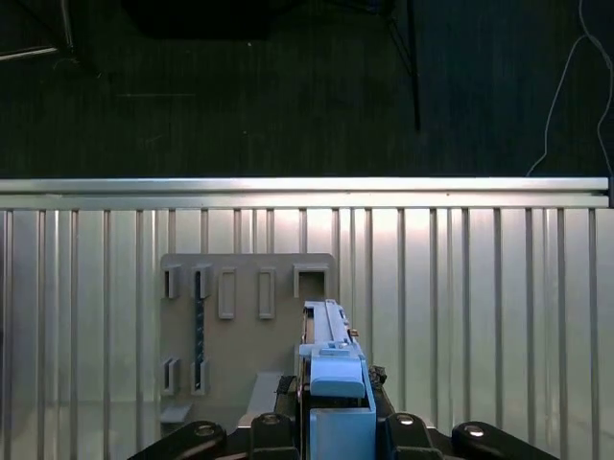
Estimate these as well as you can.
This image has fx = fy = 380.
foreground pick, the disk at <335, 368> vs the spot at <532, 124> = the disk at <335, 368>
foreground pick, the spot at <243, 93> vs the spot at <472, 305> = the spot at <472, 305>
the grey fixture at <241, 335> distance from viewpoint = 45.0 centimeters
